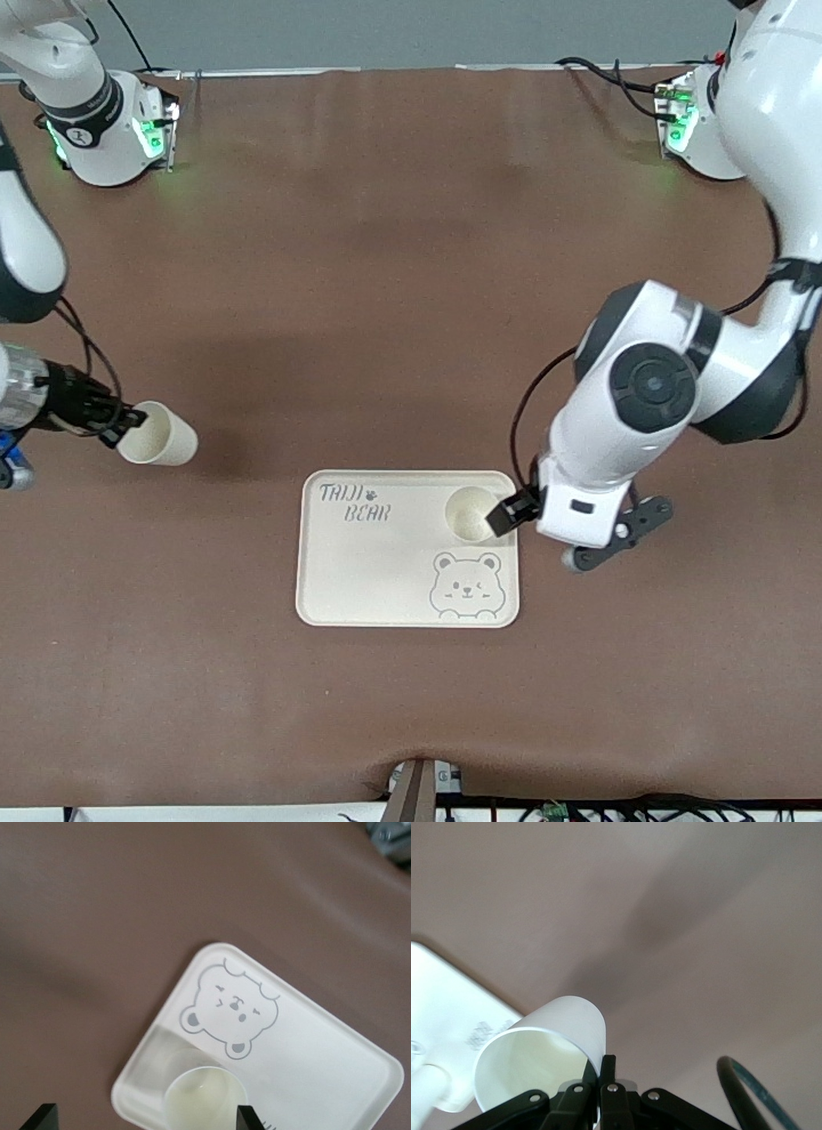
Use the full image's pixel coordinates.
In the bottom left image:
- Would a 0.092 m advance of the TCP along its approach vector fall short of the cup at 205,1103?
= yes
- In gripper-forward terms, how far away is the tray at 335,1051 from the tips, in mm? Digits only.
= 202
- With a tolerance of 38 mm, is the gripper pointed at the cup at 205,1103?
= no
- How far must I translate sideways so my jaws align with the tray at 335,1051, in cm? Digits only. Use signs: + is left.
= -21.6
